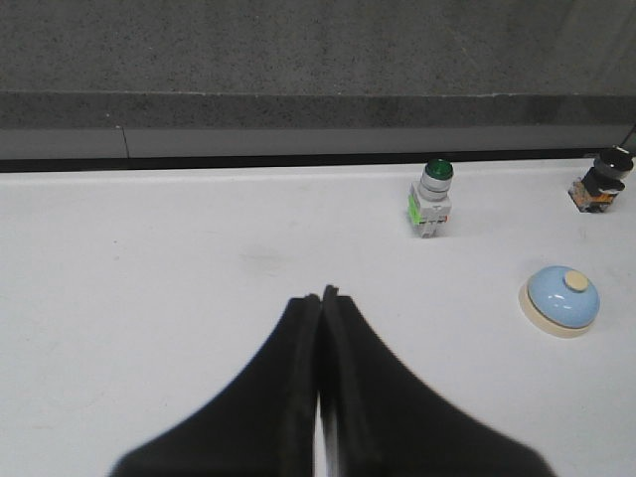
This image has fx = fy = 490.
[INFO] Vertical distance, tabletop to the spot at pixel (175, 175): 0.0 inches
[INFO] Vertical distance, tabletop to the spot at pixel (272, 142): 1.1 inches
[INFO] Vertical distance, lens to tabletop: 13.9 inches
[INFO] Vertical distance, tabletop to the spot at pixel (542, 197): 0.0 inches
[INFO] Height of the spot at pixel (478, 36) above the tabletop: 3.9 inches
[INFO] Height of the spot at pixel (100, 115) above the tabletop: 2.8 inches
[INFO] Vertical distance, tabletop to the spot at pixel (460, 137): 1.2 inches
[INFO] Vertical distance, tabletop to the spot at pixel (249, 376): 10.9 inches
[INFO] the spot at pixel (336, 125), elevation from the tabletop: 2.3 inches
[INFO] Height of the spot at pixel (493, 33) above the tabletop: 3.9 inches
